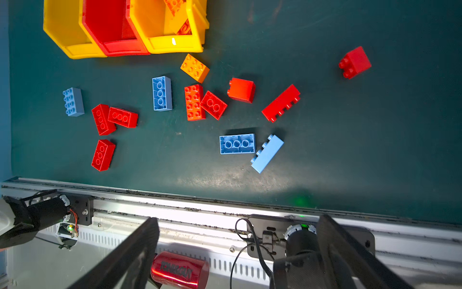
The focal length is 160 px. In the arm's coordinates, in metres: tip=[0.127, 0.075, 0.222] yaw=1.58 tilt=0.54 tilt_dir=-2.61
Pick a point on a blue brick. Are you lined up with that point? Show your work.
Blue brick: at (272, 147)
Where the gripper would land: (261, 166)
Offset right in the image ≈ 0.017 m
Offset up in the image ≈ 0.031 m
Image right, in the arm's axes = (cos(yaw), sin(yaw)) = (cos(1.58), sin(1.58)) = (-0.009, 1.000)
Image up, in the arm's axes = (-sin(yaw), cos(yaw)) = (-1.000, -0.009)
Move = offset right × image right + offset up × image up = 0.017 × (-0.009, 1.000) + 0.031 × (-1.000, -0.009) = (-0.031, 0.017) m
Target = tip + move = (0.127, 0.075) + (-0.031, 0.017) = (0.096, 0.092) m
Distance to move = √((-0.031)² + 0.017²) = 0.035 m
Lined up (within 0.02 m)? 0.035 ≥ 0.02, so no
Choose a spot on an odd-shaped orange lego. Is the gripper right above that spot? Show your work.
Odd-shaped orange lego: at (193, 66)
Where the gripper would land: (261, 166)
Offset right in the image ≈ -0.132 m
Offset up in the image ≈ 0.172 m
Image right, in the arm's axes = (cos(yaw), sin(yaw)) = (cos(1.58), sin(1.58)) = (-0.009, 1.000)
Image up, in the arm's axes = (-sin(yaw), cos(yaw)) = (-1.000, -0.009)
Move = offset right × image right + offset up × image up = -0.132 × (-0.009, 1.000) + 0.172 × (-1.000, -0.009) = (-0.171, -0.134) m
Target = tip + move = (0.127, 0.075) + (-0.171, -0.134) = (-0.044, -0.059) m
Distance to move = √((-0.171)² + (-0.134)²) = 0.217 m
Lined up (within 0.02 m)? 0.217 ≥ 0.02, so no
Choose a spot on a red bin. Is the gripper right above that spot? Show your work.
Red bin: at (119, 41)
Where the gripper would land: (261, 166)
Offset right in the image ≈ -0.292 m
Offset up in the image ≈ 0.230 m
Image right, in the arm's axes = (cos(yaw), sin(yaw)) = (cos(1.58), sin(1.58)) = (-0.009, 1.000)
Image up, in the arm's axes = (-sin(yaw), cos(yaw)) = (-1.000, -0.009)
Move = offset right × image right + offset up × image up = -0.292 × (-0.009, 1.000) + 0.230 × (-1.000, -0.009) = (-0.227, -0.294) m
Target = tip + move = (0.127, 0.075) + (-0.227, -0.294) = (-0.100, -0.219) m
Distance to move = √((-0.227)² + (-0.294)²) = 0.371 m
Lined up (within 0.02 m)? 0.371 ≥ 0.02, so no
